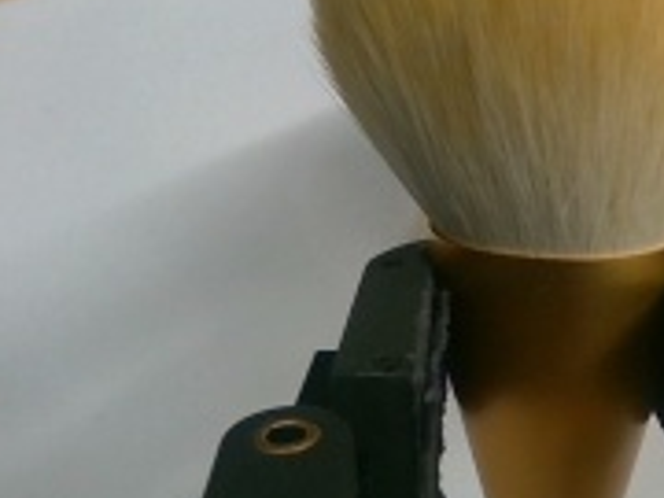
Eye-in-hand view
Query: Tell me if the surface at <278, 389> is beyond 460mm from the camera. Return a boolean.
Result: false
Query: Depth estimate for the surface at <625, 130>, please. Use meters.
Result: 0.074
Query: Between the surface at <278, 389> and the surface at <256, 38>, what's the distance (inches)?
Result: 5.4
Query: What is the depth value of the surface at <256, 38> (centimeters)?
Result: 29.7
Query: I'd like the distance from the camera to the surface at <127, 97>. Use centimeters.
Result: 27.6
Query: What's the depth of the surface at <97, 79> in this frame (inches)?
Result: 11.0
